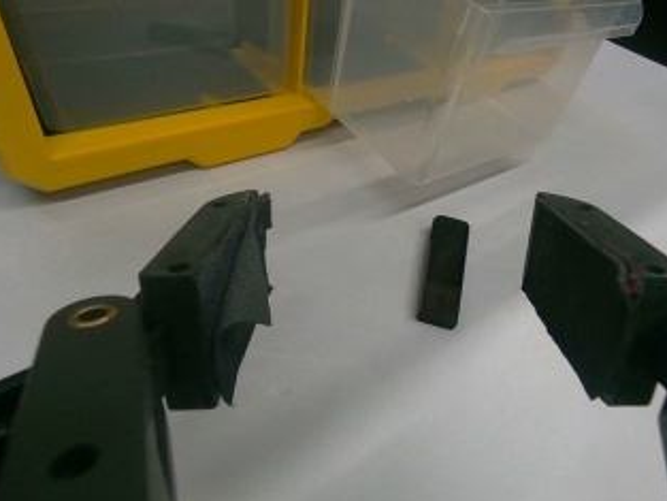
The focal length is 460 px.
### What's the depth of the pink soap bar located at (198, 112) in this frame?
I can't tell, because I don't see any pink soap bar.

### At which pixel can you see any drawer, and how far away, in cm?
(465, 79), 17.8 cm

